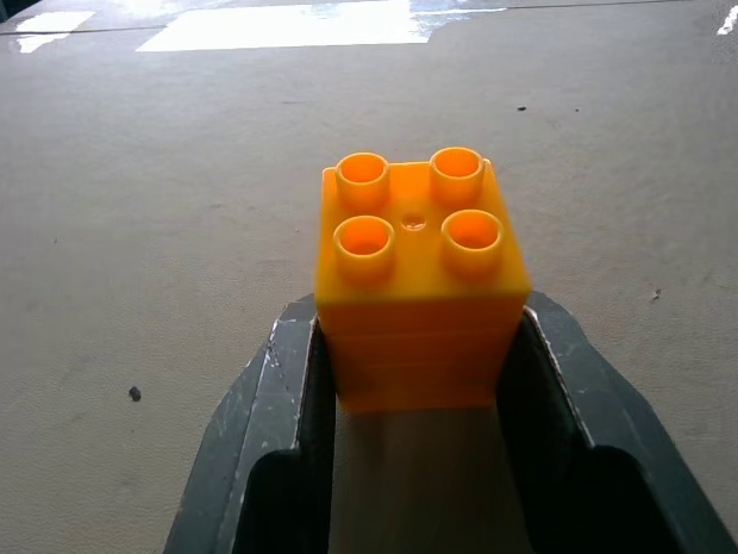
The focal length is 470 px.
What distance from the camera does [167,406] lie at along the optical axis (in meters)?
0.102

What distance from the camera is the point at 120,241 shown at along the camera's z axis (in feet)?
0.489

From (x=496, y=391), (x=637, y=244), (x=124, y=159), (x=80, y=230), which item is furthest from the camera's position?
(x=124, y=159)

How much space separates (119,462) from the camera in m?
0.094

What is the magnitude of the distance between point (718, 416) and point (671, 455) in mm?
42

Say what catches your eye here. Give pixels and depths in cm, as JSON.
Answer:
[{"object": "small yellow studded plastic block", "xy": [414, 281], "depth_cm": 7.2}]

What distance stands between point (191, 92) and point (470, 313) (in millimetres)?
220

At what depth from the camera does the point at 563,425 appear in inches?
2.47

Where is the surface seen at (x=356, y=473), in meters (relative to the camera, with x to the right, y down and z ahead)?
(-0.002, 0.037, 0.087)

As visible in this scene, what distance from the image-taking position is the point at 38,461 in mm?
96

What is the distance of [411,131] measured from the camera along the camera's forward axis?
182 mm

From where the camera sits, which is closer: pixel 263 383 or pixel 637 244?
pixel 263 383

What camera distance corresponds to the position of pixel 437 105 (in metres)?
0.194

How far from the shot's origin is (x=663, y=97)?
0.588 feet

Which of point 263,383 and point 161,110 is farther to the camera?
point 161,110

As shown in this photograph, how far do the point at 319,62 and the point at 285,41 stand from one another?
0.049m

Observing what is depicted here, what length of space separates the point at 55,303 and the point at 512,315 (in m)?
0.125

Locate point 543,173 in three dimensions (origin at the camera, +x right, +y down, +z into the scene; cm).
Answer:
(5.8, -3.4, 15.4)
